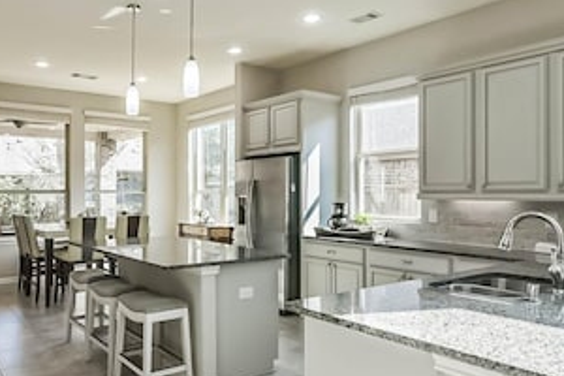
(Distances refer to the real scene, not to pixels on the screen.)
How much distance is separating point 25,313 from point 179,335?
2555 mm

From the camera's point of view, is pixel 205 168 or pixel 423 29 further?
pixel 205 168

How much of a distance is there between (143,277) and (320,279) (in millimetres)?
1840

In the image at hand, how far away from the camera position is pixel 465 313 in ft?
6.28

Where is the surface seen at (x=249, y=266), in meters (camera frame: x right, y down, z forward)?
(-0.27, 0.57, 3.53)

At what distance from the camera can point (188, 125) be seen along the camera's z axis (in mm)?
7885

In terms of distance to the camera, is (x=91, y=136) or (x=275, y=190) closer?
(x=275, y=190)

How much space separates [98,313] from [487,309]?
347 centimetres

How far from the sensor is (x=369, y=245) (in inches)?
175

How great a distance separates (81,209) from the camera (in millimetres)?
6934

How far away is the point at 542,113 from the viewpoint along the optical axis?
370cm

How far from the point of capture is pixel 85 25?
4.16 m

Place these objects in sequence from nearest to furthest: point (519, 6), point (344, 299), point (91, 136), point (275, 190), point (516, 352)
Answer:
point (516, 352), point (344, 299), point (519, 6), point (275, 190), point (91, 136)

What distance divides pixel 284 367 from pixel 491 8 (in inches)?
133

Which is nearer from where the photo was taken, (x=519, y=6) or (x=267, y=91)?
(x=519, y=6)

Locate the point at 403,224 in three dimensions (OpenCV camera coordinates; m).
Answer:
(1.11, 0.35, 4.93)

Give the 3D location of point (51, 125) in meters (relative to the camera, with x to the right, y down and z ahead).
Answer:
(-3.51, -0.95, 6.79)

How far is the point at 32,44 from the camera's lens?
4.65m

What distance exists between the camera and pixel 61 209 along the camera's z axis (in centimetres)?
686

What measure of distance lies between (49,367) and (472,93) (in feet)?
12.9

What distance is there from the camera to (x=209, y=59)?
5489 millimetres

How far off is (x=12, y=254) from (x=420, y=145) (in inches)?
221

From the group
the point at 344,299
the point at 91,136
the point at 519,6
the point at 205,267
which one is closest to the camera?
the point at 344,299
